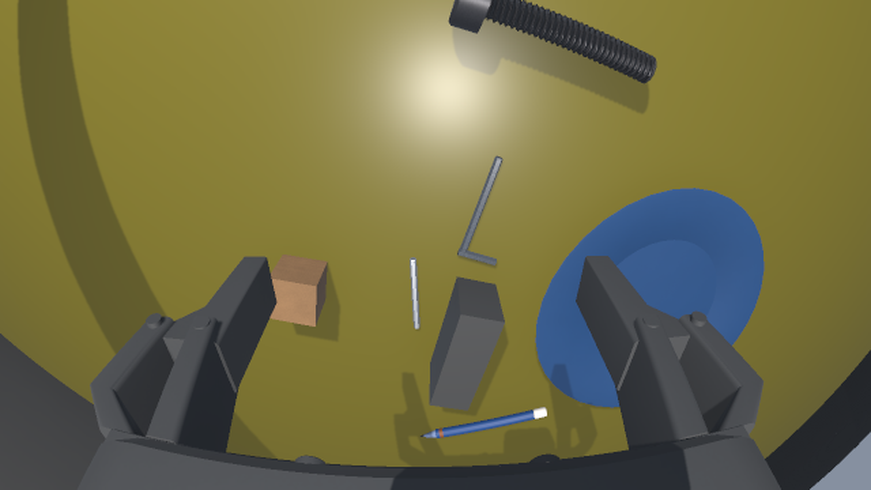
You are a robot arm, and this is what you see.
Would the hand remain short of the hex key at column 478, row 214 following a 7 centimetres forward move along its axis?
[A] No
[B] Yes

[B]

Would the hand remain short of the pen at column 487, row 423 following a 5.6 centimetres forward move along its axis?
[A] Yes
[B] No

[A]

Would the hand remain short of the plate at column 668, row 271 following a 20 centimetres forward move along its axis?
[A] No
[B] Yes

[A]

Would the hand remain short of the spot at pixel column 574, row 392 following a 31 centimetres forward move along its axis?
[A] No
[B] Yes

[A]

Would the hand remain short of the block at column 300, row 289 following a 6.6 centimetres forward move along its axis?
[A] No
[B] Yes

[B]

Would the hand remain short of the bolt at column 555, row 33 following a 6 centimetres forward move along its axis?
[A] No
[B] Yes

[B]

